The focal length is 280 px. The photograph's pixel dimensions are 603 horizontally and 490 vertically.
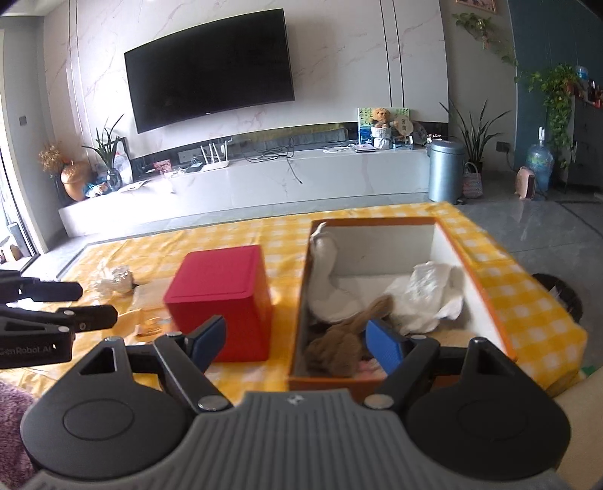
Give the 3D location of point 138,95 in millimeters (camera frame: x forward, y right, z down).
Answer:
(1595, -1177, -1174)

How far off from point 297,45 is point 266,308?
1.908m

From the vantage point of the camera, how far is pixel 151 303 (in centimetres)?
49.4

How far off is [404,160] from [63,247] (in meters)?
2.901

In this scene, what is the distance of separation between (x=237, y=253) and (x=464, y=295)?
313 millimetres

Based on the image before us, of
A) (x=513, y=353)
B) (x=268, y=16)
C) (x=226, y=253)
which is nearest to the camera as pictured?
(x=513, y=353)

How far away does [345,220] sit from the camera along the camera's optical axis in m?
0.447

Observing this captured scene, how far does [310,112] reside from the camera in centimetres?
183.4

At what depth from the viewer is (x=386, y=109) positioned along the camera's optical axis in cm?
179.5

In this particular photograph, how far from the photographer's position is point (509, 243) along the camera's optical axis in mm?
1239

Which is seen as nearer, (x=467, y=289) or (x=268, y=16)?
(x=467, y=289)

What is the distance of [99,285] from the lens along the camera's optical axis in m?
0.490

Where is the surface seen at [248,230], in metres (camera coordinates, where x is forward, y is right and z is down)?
(0.709, -0.125, -0.061)

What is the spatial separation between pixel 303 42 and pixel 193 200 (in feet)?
4.514

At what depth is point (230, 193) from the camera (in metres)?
1.884

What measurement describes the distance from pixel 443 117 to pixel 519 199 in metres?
0.883

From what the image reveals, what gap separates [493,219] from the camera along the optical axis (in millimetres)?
1472

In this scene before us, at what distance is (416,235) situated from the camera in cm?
44.7

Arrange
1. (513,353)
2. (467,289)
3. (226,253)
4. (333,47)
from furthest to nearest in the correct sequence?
(333,47) > (226,253) > (467,289) > (513,353)

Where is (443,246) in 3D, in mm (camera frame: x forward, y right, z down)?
(402, 227, -13)

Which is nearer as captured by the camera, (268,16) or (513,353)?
(513,353)

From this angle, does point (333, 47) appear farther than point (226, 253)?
Yes

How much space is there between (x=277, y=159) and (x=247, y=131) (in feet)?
1.205
